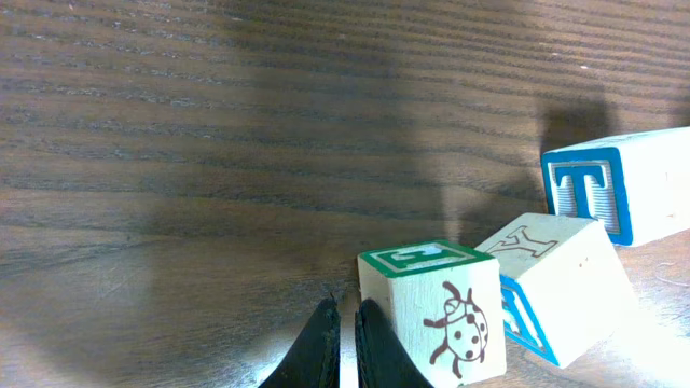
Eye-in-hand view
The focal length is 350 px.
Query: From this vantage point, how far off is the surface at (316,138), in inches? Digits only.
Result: 4.1
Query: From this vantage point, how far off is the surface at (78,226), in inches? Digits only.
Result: 3.6
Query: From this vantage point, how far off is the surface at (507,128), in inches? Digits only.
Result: 4.8
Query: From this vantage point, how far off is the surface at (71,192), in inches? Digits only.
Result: 3.6
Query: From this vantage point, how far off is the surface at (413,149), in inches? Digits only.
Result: 4.5
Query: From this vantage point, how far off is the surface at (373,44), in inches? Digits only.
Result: 4.3
